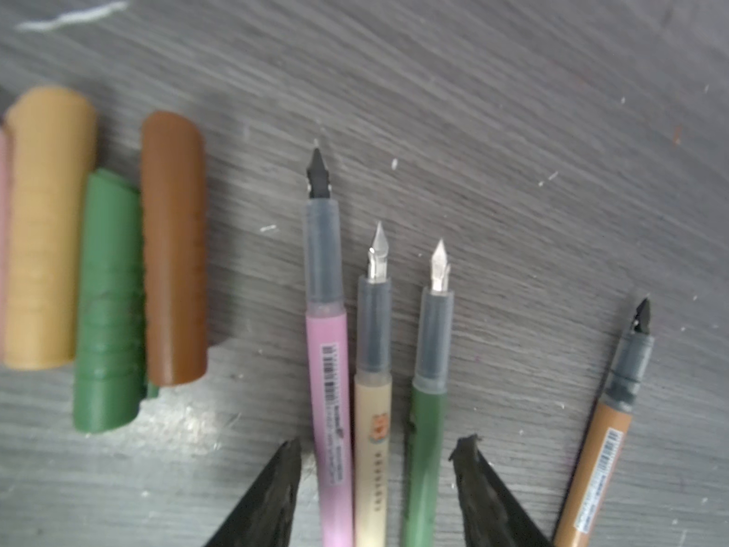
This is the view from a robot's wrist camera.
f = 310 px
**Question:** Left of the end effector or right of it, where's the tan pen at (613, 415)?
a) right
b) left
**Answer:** a)

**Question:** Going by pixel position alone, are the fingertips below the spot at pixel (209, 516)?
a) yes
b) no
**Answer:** b)

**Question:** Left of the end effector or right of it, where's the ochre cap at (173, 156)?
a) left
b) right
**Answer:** a)

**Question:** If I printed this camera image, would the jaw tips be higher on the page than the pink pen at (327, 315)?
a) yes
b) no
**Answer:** b)

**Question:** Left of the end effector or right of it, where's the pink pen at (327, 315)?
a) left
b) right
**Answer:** a)

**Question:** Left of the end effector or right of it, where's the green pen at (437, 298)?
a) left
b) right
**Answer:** b)

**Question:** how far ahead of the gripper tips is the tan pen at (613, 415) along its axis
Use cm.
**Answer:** 2.7 cm

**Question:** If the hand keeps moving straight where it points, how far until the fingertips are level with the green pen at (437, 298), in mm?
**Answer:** 26 mm

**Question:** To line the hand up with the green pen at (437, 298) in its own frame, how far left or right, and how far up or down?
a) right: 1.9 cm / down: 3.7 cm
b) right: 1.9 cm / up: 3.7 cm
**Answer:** b)

